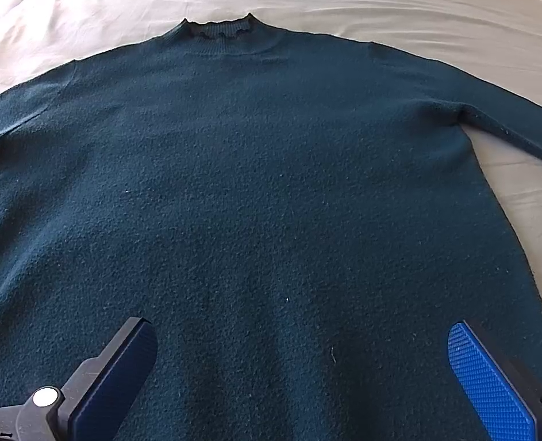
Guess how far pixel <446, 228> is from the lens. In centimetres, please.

The image puts pixel <446, 228> at a depth of 24.5 cm.

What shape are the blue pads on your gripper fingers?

They are elongated with rounded tips.

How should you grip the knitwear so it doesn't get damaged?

Pinch a fold of the fabric gently and lift slowly, so the knit doesn't stretch or snag.

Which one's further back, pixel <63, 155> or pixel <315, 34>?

From the camera's viewpoint, the farther of pixel <63, 155> and pixel <315, 34> is pixel <315, 34>.

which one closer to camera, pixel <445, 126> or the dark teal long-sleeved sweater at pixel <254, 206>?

Comparing how far pixel <445, 126> and the dark teal long-sleeved sweater at pixel <254, 206> are from the camera, the nearer is the dark teal long-sleeved sweater at pixel <254, 206>.

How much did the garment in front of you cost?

I can't tell from the photo.

